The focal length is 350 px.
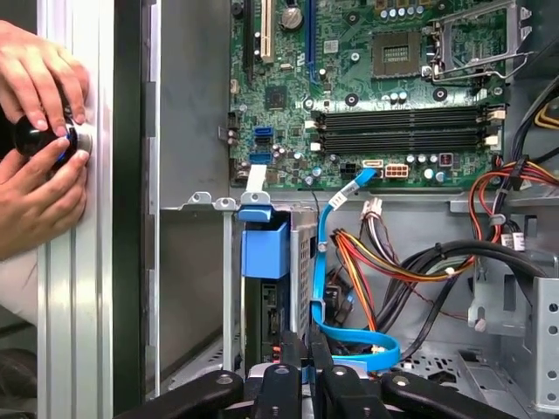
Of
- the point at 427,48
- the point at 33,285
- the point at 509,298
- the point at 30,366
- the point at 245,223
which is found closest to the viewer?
the point at 245,223

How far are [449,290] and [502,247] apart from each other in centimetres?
9.9

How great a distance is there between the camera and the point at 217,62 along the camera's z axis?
332 millimetres

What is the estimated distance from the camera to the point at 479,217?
0.970 ft

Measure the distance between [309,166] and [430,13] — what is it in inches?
6.69

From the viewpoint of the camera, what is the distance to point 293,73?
335mm

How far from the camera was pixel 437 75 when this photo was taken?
296 millimetres

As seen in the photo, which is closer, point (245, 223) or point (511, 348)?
point (245, 223)

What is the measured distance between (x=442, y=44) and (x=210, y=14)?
209mm

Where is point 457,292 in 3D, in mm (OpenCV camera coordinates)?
(162, 72, 313)

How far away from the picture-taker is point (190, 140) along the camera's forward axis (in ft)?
0.950

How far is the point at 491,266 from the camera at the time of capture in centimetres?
25.3

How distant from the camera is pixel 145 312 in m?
0.200

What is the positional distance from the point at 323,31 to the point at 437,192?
0.185 metres

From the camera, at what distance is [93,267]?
0.420 metres

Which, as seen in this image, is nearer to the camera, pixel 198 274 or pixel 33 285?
pixel 198 274

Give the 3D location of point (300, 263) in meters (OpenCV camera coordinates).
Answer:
(0.012, 0.030, 0.208)

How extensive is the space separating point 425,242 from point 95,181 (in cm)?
37.8

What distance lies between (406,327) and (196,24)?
332 mm

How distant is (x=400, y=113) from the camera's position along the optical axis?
304 millimetres

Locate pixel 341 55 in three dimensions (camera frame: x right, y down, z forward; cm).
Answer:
(5.9, -14.9, 32.2)

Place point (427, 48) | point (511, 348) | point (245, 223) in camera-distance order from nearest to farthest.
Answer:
point (245, 223)
point (511, 348)
point (427, 48)

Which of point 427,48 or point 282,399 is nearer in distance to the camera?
point 282,399
